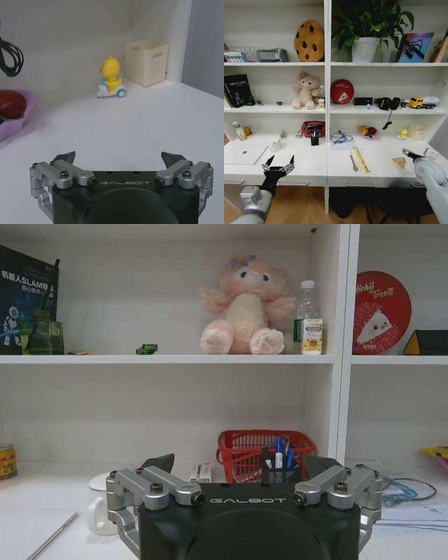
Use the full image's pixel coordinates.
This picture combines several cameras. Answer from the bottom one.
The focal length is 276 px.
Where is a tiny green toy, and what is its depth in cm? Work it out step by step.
Position in the image: (146, 349)
Opposite edges: (136, 349), (157, 349)
Apparent size = 157 - 136 = 21 px
Actual size ≈ 5.9 cm
Depth = focal length * actual size / apparent size = 276 * 5.9 / 21 = 77.5 cm
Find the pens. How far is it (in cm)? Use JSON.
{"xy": [280, 451], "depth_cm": 65.2}
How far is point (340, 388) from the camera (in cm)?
60.1
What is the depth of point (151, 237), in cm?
75.8
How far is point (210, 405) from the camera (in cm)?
86.1
